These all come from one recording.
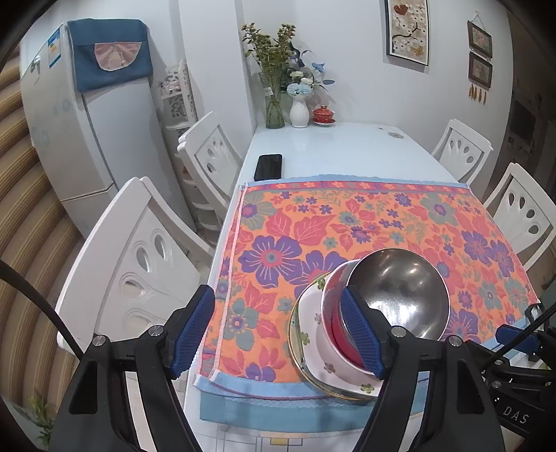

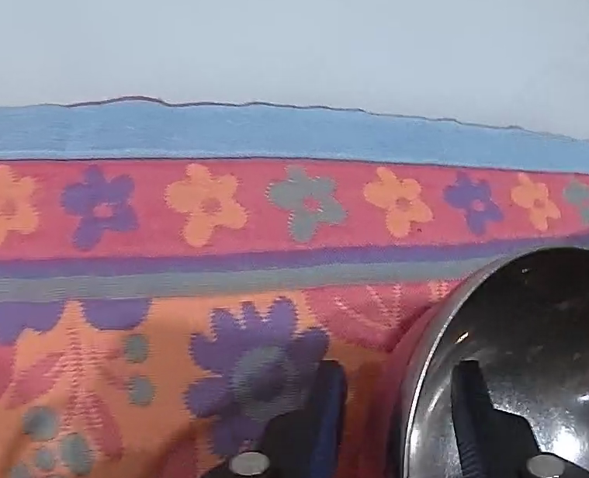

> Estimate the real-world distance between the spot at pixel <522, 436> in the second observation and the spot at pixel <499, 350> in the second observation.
6.7 cm
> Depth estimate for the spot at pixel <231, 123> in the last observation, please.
18.4 cm
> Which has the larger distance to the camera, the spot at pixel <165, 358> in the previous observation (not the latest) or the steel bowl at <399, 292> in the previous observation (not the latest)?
the steel bowl at <399, 292> in the previous observation (not the latest)
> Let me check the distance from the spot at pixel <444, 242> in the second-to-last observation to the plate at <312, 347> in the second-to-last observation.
37.8 cm
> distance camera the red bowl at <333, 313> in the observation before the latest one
19.9 cm
